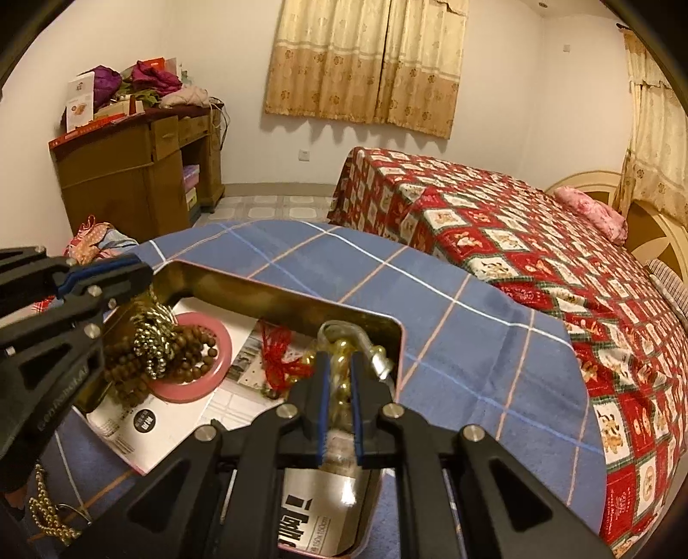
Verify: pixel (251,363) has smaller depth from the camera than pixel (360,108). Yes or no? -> Yes
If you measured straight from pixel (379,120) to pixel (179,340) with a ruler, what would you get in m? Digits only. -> 2.11
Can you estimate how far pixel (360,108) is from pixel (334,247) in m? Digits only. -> 1.88
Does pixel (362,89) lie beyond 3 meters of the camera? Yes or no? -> No
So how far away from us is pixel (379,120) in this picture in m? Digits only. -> 1.70
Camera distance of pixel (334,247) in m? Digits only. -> 0.31
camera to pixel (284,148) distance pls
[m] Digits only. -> 1.83
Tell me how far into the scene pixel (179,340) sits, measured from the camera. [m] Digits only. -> 0.15
